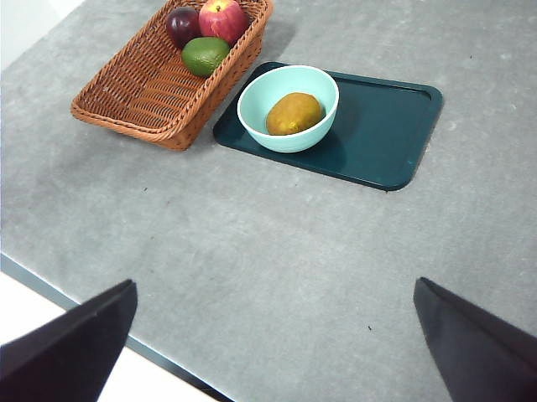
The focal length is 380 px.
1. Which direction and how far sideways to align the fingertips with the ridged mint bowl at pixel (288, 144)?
From here, 1.4 cm to the right.
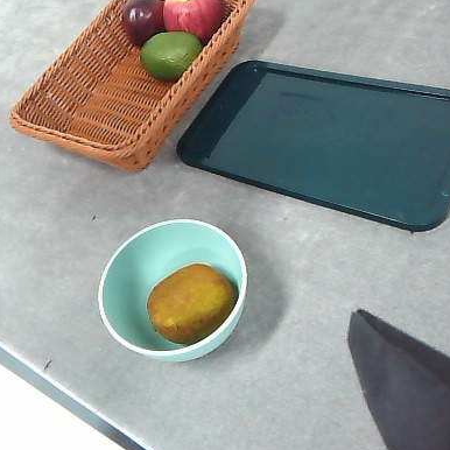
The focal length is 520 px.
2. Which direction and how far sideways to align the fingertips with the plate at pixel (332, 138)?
From here, 17.3 cm to the right.
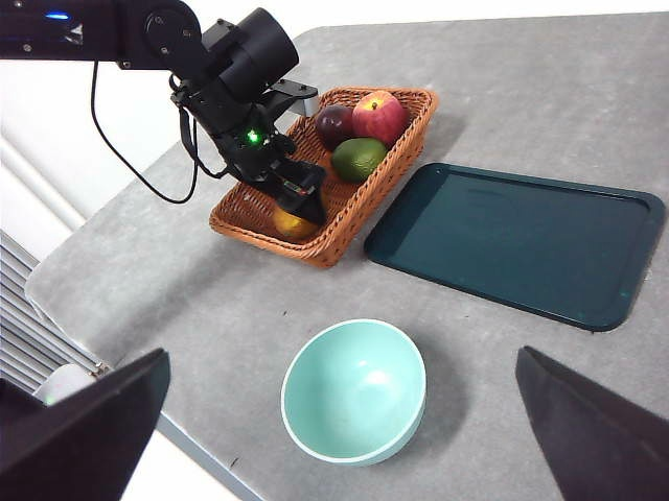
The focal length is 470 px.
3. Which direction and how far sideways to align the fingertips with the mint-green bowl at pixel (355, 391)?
From here, 1.1 cm to the right.
